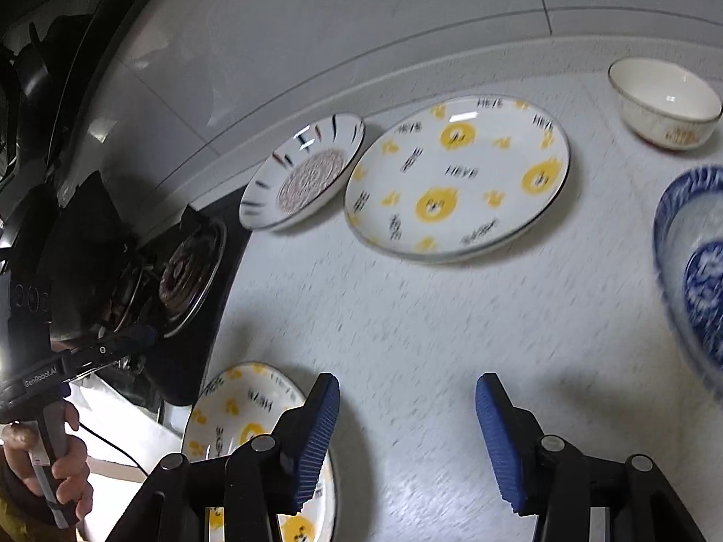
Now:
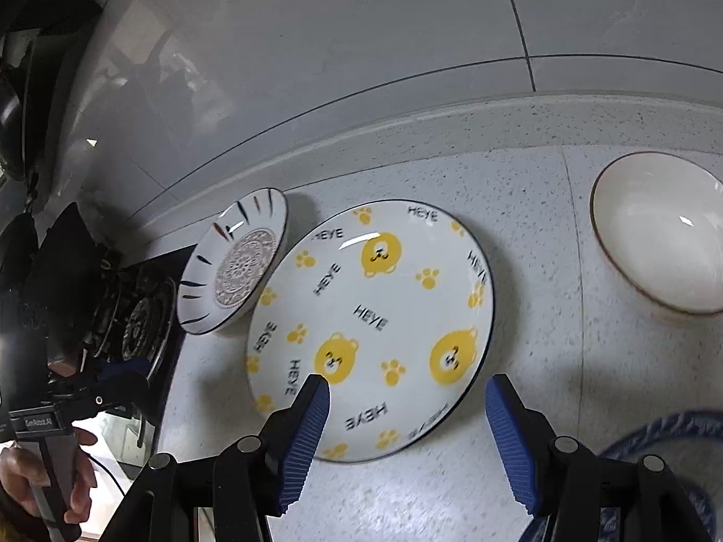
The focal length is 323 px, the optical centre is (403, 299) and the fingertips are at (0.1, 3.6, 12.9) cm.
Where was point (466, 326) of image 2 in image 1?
[545, 159]
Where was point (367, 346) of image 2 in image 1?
[464, 190]
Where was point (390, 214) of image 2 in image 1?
[462, 108]
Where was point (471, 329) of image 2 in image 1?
[550, 159]
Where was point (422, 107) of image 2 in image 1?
[466, 47]
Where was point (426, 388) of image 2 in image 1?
[524, 200]
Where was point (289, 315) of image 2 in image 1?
[379, 188]
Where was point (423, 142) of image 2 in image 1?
[470, 73]
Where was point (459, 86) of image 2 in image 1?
[495, 31]
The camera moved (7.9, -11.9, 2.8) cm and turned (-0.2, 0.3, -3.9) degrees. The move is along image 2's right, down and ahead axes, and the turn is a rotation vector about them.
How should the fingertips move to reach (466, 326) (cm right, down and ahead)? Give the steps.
Same point in image 1: (545, 159)
Lens distortion: too large to triangulate
Depth ~ 18.8 cm
Right of the camera = (x - centre x) * depth / focal length = (466 - 403) * 18.8 / 323 = 3.7 cm
Down from the camera = (y - centre y) * depth / focal length = (326 - 299) * 18.8 / 323 = 1.6 cm
Offset = (right, down, depth) - fingertips = (3.7, 1.6, 18.8) - (0.1, 3.6, 12.9) = (3.6, -2.0, 5.9) cm
Between the fingers? no
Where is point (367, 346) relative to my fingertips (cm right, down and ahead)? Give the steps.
Same point in image 1: (464, 190)
Lens distortion: small
With the camera's turn undone = (464, 190) rotated by (0.2, -0.3, 3.9) degrees = (470, 193)
Shift in y = 193 - 346 = -153 px
Pixels from centre = 193 - 299 = -106 px
Depth = (focal length * move down - pixels from centre * move ahead) / shift = (323 * (-11.9) - (-106) * 2.8) / (-153) = (-3843.7 - (-296.8)) / (-153) = -3546.9 / (-153) = 23.2 cm
Right of the camera = (x - centre x) * depth / focal length = (367 - 403) * 23.2 / 323 = -2.6 cm
Down from the camera = (y - centre y) * depth / focal length = (346 - 299) * 23.2 / 323 = 3.4 cm
Offset = (right, down, depth) - fingertips = (-2.6, 3.4, 23.2) - (0.1, 3.6, 12.9) = (-2.7, -0.2, 10.3) cm
Between the fingers? no
